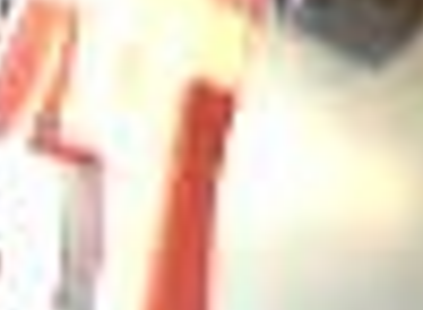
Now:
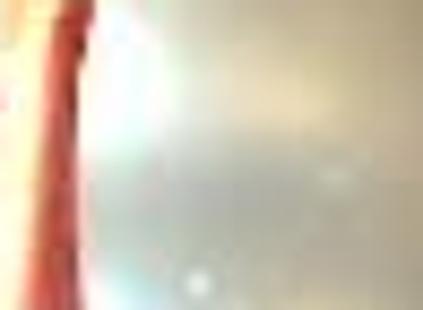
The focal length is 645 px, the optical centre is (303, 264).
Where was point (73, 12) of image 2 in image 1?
[201, 96]
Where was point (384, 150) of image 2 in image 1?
out of view
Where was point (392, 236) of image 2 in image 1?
out of view
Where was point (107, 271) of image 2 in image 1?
out of view
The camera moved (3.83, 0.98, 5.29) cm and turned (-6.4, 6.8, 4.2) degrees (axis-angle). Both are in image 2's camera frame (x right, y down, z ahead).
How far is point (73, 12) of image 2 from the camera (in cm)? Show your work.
Match in image 1: (201, 96)
Lens distortion: too large to triangulate
Depth ≈ 103.1 cm
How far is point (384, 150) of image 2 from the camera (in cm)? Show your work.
Match in image 1: out of view, so can't triangulate
Depth ≈ 33.0 cm
